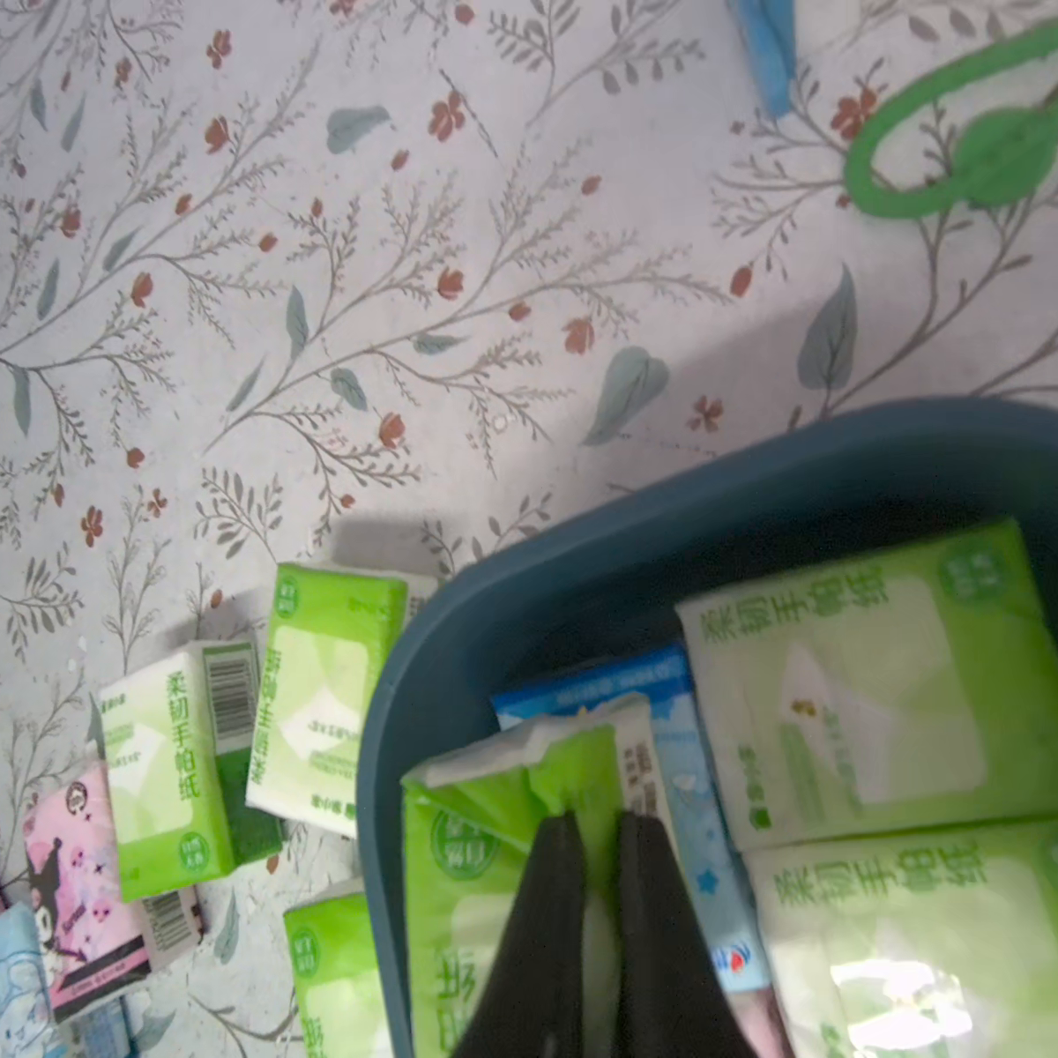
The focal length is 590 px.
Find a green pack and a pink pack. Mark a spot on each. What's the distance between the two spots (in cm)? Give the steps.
Green pack: at (963, 938), depth ~ 11.3 cm
Pink pack: at (110, 942), depth ~ 20.6 cm
Offset in the image plane ~ 24.9 cm
Depth offset = 20.6 - 11.3 = 9.3 cm
Distance = sqrt(offset in the image plane**2 + depth offset**2) = sqrt(24.9**2 + 9.3**2) = 26.6 cm
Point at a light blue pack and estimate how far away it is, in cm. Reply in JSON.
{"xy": [657, 674], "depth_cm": 14.0}
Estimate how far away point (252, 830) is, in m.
0.206
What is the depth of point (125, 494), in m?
0.268
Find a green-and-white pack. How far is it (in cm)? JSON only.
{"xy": [881, 677], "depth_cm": 12.1}
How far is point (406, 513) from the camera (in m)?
0.210
